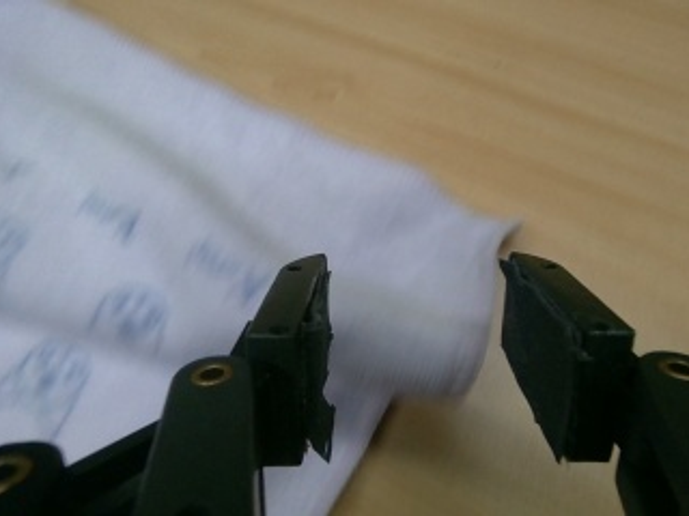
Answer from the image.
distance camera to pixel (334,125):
0.193 m.
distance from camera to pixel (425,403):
0.140 m.
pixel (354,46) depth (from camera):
0.215 m.
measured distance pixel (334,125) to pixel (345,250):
0.058 m.
